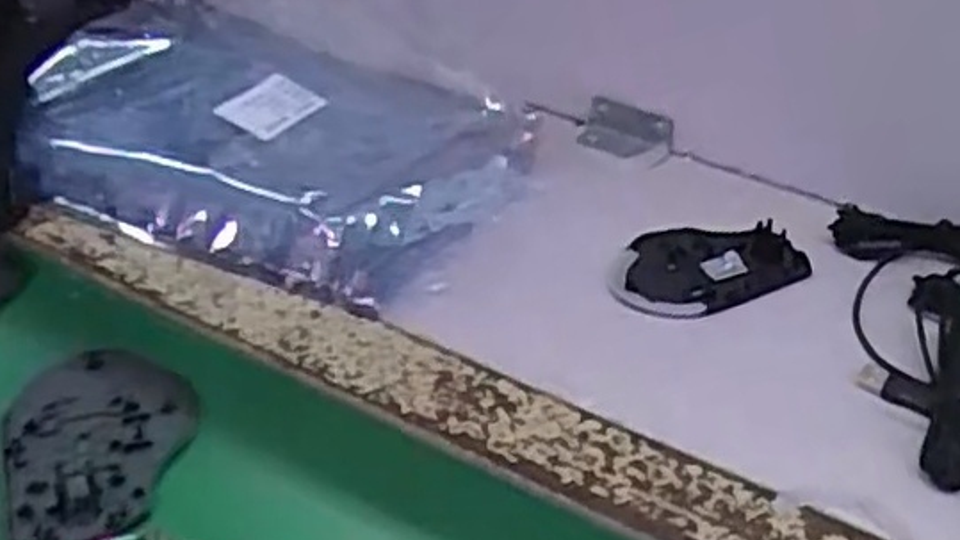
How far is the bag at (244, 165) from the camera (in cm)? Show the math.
Edges: (34, 70), (473, 227)
Actual size ≈ 26.7 cm
Apparent size = √((473 − 34)² + (227 − 70)²) = 466 px
Focal length ≈ 1110 px
Distance from the camera = focal length × actual size ÷ apparent size = 1110 × 26.7 ÷ 466 = 63.6 cm
